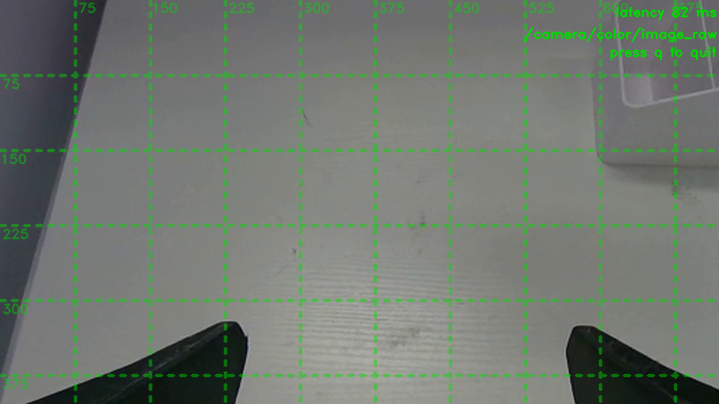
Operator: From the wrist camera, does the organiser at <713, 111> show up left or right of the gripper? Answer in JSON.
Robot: {"estimate": "right"}
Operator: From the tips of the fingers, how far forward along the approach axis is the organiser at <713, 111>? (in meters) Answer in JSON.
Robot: {"estimate_m": 0.22}
